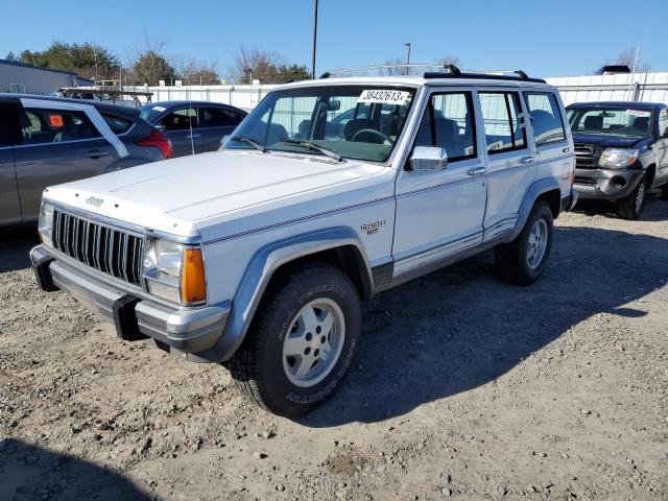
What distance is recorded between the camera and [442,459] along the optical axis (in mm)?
2779

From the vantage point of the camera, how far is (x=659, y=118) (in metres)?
9.06

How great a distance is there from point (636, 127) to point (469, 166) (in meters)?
6.82

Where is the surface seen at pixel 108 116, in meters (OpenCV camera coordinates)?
(-2.77, -1.65, 6.31)

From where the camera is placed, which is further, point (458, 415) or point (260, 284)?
point (458, 415)

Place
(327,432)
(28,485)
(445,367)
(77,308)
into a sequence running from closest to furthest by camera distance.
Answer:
1. (28,485)
2. (327,432)
3. (445,367)
4. (77,308)

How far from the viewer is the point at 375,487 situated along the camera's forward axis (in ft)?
8.39

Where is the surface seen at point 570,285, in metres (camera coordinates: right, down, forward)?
(2.48, 0.37, 5.40)

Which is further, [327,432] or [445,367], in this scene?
[445,367]

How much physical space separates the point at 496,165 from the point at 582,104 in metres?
6.67

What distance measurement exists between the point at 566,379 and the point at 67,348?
360 centimetres

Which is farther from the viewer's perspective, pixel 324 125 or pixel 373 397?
pixel 324 125

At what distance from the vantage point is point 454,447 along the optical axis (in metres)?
2.88

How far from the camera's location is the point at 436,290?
512cm

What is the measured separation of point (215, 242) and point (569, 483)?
2.16 metres

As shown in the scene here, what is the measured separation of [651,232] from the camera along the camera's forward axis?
7871 mm

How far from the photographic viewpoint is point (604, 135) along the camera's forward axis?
8.95 m

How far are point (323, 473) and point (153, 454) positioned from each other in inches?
35.7

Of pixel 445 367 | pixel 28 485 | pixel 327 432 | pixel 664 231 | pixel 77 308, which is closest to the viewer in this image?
pixel 28 485

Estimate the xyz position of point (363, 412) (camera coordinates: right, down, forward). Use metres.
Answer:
(0.18, 1.00, 3.15)

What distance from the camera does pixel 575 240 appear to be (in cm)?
721

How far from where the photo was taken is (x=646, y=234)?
7738 millimetres

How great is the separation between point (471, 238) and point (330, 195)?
1.71 metres
